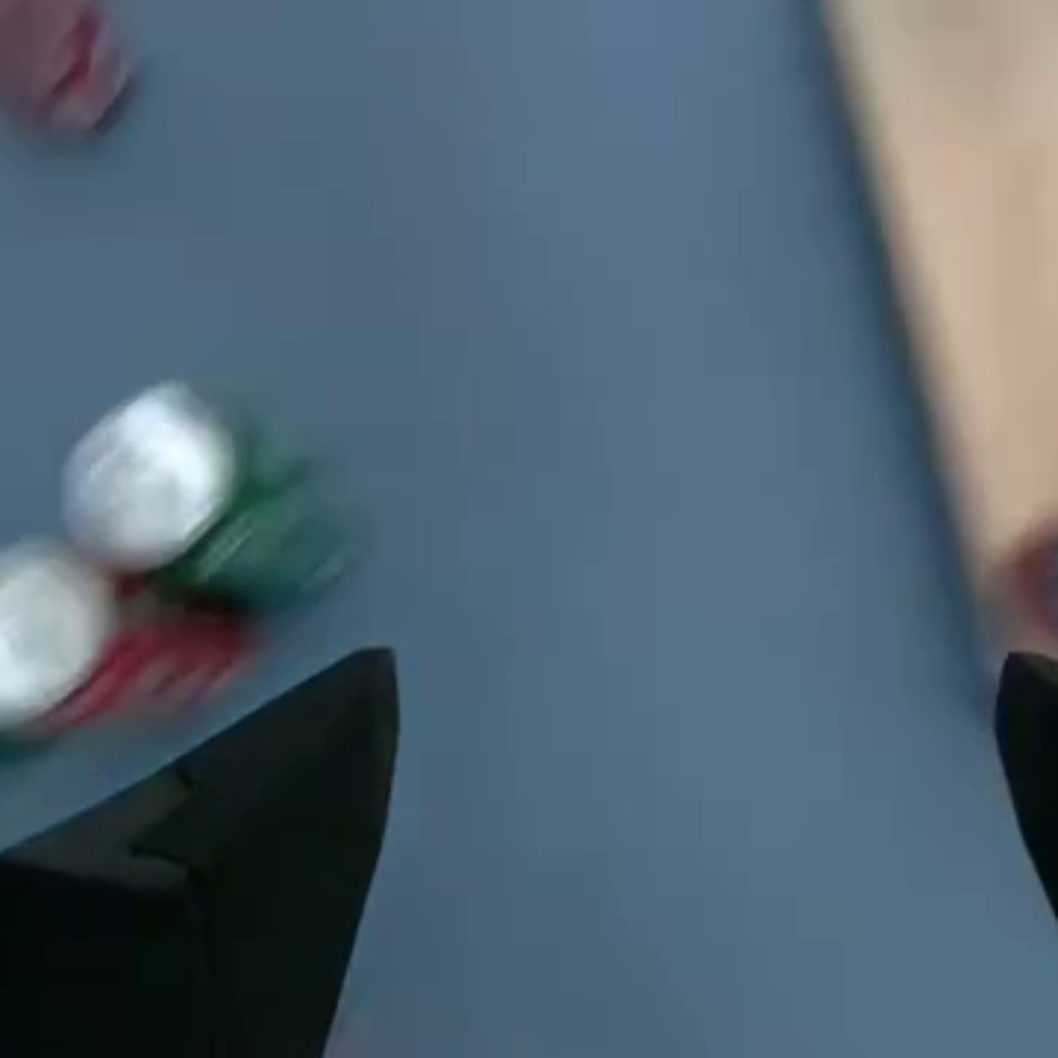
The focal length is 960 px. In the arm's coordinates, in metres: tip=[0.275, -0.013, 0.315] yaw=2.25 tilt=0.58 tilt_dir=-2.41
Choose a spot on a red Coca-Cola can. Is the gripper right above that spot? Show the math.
Red Coca-Cola can: at (63, 648)
Where the gripper would land: (672, 733)
Gap right in the image ≈ -0.197 m
Gap up in the image ≈ 0.024 m
Image right, in the arm's axes = (cos(yaw), sin(yaw)) = (cos(2.25), sin(2.25)) = (-0.628, 0.778)
Image up, in the arm's axes = (-sin(yaw), cos(yaw)) = (-0.778, -0.628)
Move = gap right × image right + gap up × image up = -0.197 × (-0.628, 0.778) + 0.024 × (-0.778, -0.628) = (0.105, -0.168) m
Goal = tip + move = (0.275, -0.013) + (0.105, -0.168) = (0.380, -0.181) m
Distance to move = √(0.105² + (-0.168)²) = 0.198 m
Lined up (within 0.02 m)? 0.198 ≥ 0.02, so no
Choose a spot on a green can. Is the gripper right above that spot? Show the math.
Green can: at (201, 512)
Where the gripper would land: (672, 733)
Gap right in the image ≈ -0.154 m
Gap up in the image ≈ 0.068 m
Image right, in the arm's axes = (cos(yaw), sin(yaw)) = (cos(2.25), sin(2.25)) = (-0.628, 0.778)
Image up, in the arm's axes = (-sin(yaw), cos(yaw)) = (-0.778, -0.628)
Move = gap right × image right + gap up × image up = -0.154 × (-0.628, 0.778) + 0.068 × (-0.778, -0.628) = (0.044, -0.163) m
Goal = tip + move = (0.275, -0.013) + (0.044, -0.163) = (0.319, -0.176) m
Distance to move = √(0.044² + (-0.163)²) = 0.169 m
Lined up (within 0.02 m)? 0.169 ≥ 0.02, so no
